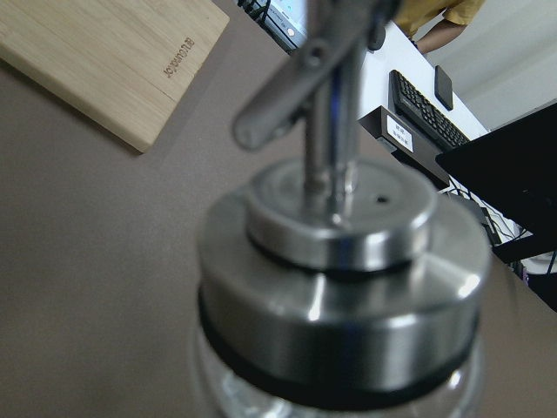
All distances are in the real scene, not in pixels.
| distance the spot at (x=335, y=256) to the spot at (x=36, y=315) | 23 cm. |
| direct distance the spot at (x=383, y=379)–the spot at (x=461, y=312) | 6 cm. |
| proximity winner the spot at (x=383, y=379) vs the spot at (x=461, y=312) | The spot at (x=383, y=379). |
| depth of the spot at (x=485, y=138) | 65 cm. |
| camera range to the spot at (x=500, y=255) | 81 cm. |
